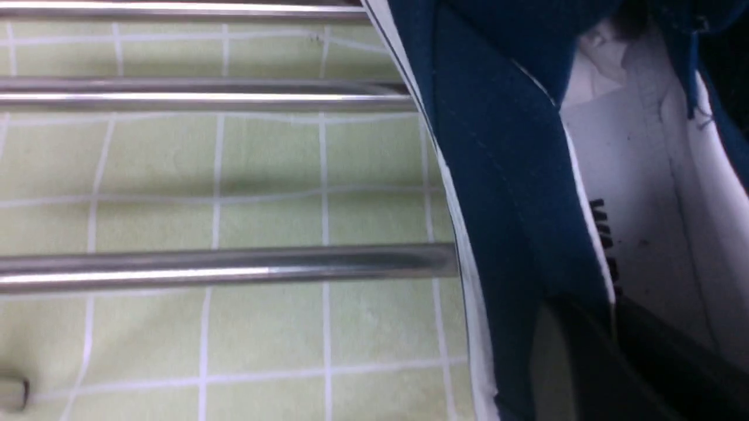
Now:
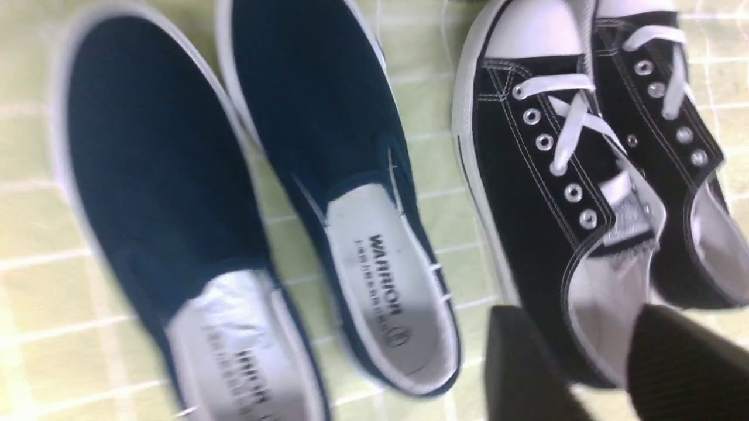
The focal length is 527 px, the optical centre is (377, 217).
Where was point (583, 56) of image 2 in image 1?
out of view
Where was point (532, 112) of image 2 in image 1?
out of view
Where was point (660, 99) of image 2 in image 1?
out of view
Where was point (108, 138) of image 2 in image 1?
out of view
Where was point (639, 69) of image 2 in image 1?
out of view
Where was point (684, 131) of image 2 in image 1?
out of view
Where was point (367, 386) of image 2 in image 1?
out of view
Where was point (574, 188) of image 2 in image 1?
out of view
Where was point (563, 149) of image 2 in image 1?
out of view
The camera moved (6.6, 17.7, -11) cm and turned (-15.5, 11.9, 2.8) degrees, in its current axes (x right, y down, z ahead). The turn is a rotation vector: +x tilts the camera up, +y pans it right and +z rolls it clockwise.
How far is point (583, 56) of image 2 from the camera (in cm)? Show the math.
Match in image 1: out of view, so can't triangulate
Depth by eye: about 34.0 cm
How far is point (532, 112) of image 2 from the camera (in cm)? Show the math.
Match in image 1: out of view, so can't triangulate
Depth by eye: about 32.1 cm
